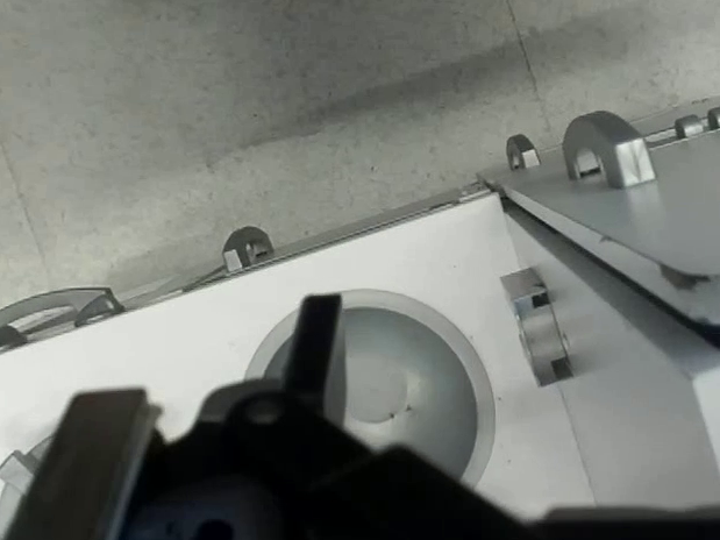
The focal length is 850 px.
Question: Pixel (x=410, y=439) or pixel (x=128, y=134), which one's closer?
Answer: It looks like pixel (x=410, y=439) is nearer.

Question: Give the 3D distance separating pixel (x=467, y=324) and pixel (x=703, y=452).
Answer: Best guess: 383 millimeters.

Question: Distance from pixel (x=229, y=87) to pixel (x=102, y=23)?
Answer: My estimate is 159 millimeters.

